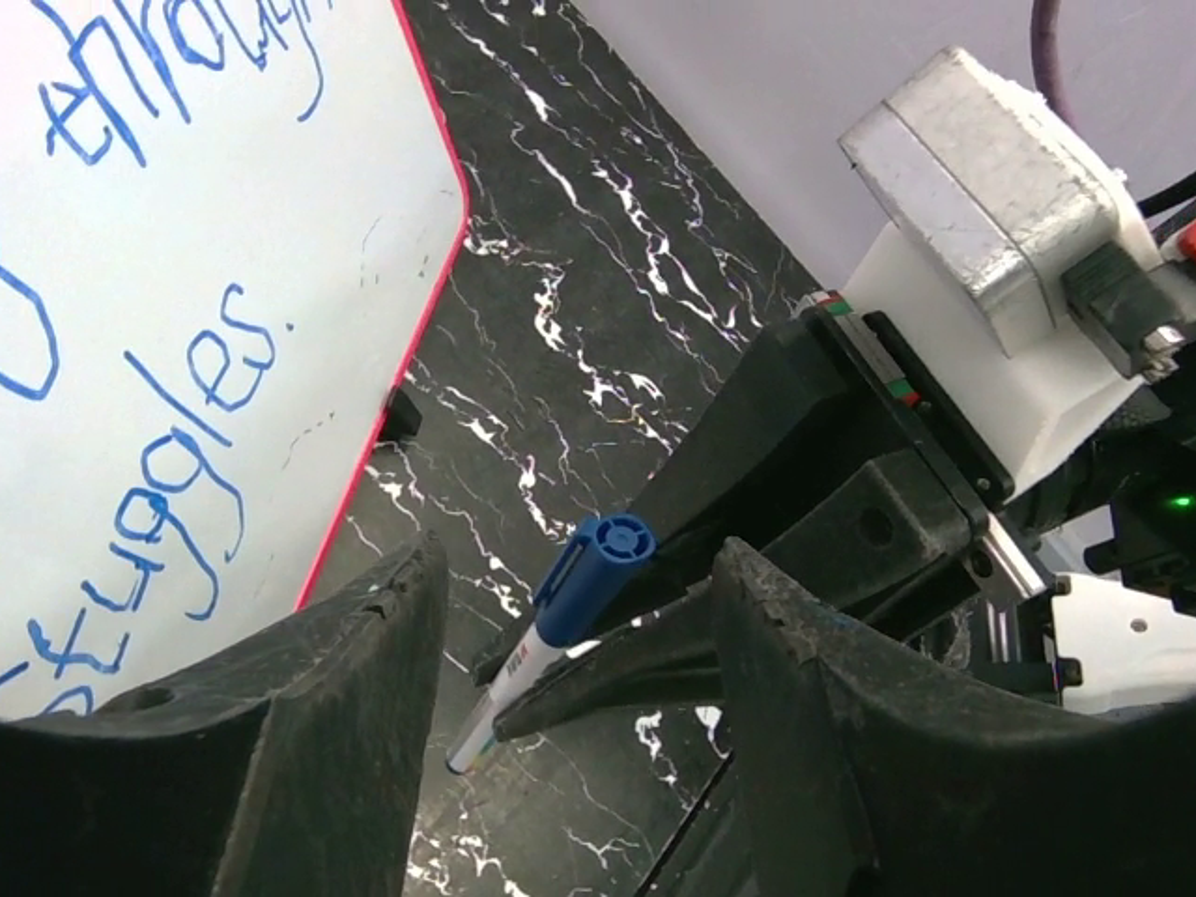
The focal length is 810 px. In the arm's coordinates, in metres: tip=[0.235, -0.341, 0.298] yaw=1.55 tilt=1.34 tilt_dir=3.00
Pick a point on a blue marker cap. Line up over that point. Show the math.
Blue marker cap: at (612, 542)
Going straight down, the gripper lands at: (308, 719)
Gap right in the image: about 0.017 m
Gap up in the image: about 0.009 m
Image right, in the arm's axes = (cos(yaw), sin(yaw)) = (cos(1.55), sin(1.55)) = (0.021, 1.000)
Image up, in the arm's axes = (-sin(yaw), cos(yaw)) = (-1.000, 0.021)
Move = gap right * image right + gap up * image up = 0.017 * (0.021, 1.000) + 0.009 * (-1.000, 0.021) = (-0.009, 0.017) m
Goal = tip + move = (0.235, -0.341) + (-0.009, 0.017) = (0.226, -0.324) m
Distance to move = sqrt((-0.009)^2 + 0.017^2) = 0.019 m
Already lined up (within 0.02 m)? 0.019 < 0.02, so yes
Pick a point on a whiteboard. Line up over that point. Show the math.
Whiteboard: at (139, 187)
Going straight down, the gripper lands at: (308, 719)
Gap right in the image: about -0.102 m
Gap up in the image: about 0.142 m
Image right, in the arm's axes = (cos(yaw), sin(yaw)) = (cos(1.55), sin(1.55)) = (0.021, 1.000)
Image up, in the arm's axes = (-sin(yaw), cos(yaw)) = (-1.000, 0.021)
Move = gap right * image right + gap up * image up = -0.102 * (0.021, 1.000) + 0.142 * (-1.000, 0.021) = (-0.144, -0.099) m
Goal = tip + move = (0.235, -0.341) + (-0.144, -0.099) = (0.091, -0.440) m
Distance to move = sqrt((-0.144)^2 + (-0.099)^2) = 0.175 m
Already lined up (within 0.02 m)? 0.175 >= 0.02, so no
